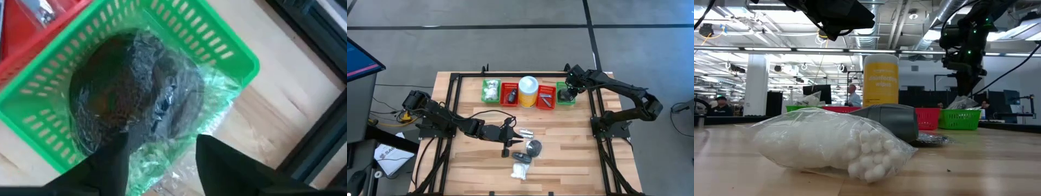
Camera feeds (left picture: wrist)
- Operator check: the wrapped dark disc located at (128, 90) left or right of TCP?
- left
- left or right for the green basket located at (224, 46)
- right
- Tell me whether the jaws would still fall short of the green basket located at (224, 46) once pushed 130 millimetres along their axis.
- no
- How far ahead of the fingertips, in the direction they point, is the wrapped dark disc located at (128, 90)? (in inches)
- 1.9 inches
